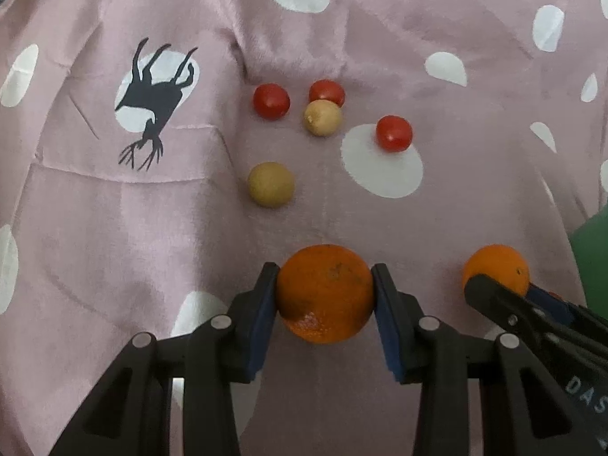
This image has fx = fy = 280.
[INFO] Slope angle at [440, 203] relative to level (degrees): 0
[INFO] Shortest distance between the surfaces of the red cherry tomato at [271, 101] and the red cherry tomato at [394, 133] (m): 0.067
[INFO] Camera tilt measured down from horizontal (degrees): 63
